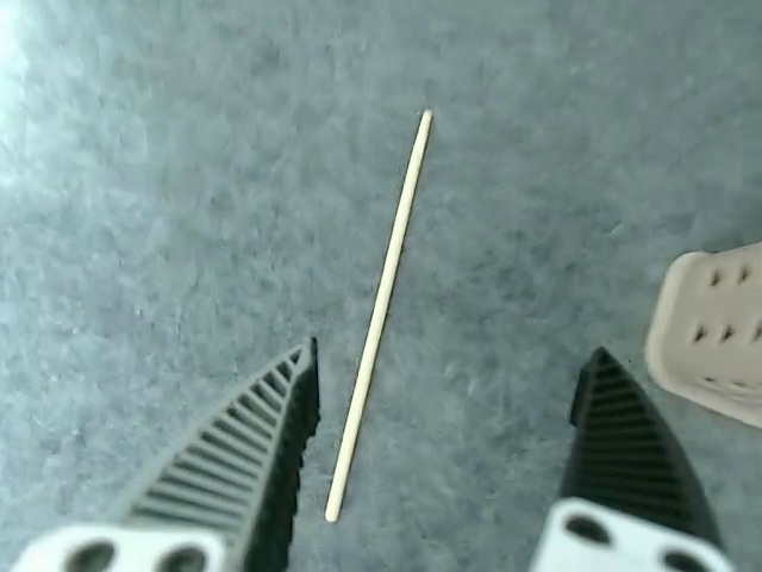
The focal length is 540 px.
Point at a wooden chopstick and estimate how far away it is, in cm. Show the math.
Pixel: (378, 316)
Endpoints: (329, 521), (428, 110)
Size in pixels = √((428 − 329)² + (521 − 110)²) = 423 px
True size ≈ 18.3 cm
Distance = focal length × true size ÷ size in pixels = 540 × 18.3 ÷ 423 = 23.4 cm
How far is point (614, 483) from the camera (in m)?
0.09
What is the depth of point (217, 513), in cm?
8.2
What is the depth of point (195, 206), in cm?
22.5
